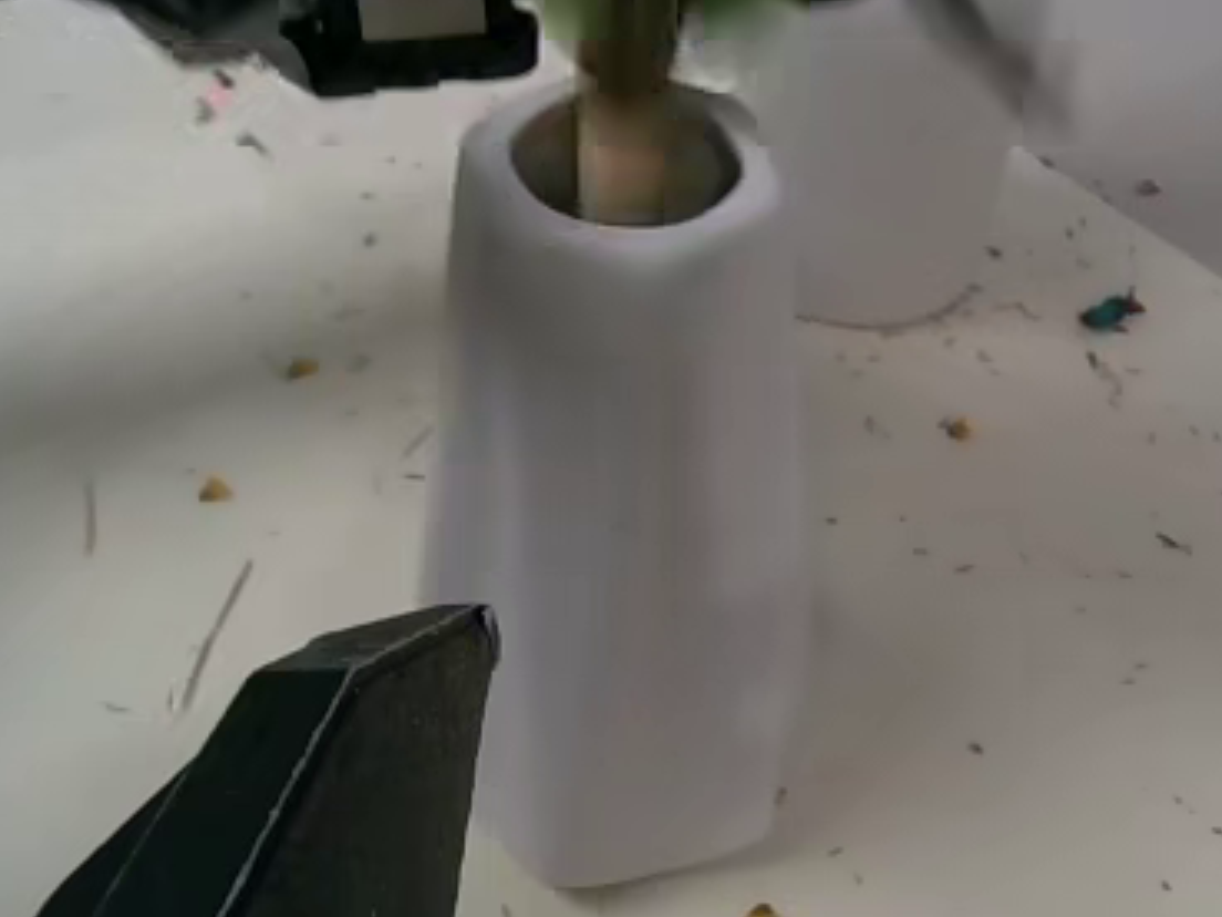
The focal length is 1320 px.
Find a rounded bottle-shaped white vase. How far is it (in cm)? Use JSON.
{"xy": [622, 450], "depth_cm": 17.5}
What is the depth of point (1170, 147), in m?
0.455
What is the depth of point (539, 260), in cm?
15.7
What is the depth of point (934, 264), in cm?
35.8
